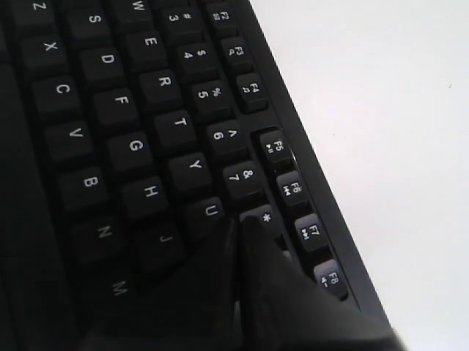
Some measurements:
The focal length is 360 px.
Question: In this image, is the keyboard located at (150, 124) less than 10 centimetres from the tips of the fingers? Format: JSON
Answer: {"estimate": true}

